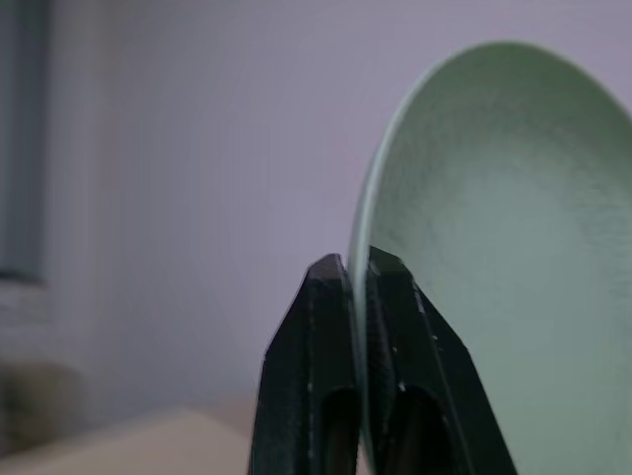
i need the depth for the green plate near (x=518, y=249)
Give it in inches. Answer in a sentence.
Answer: Along the camera's viewing axis, the green plate near (x=518, y=249) is 5.6 inches out.
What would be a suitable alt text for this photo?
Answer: A robot gripper holds a dish by its rim in a blurry room.
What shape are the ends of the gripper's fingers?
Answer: Tapered, narrowing towards the tips
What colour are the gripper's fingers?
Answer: The gripper's fingers are black.
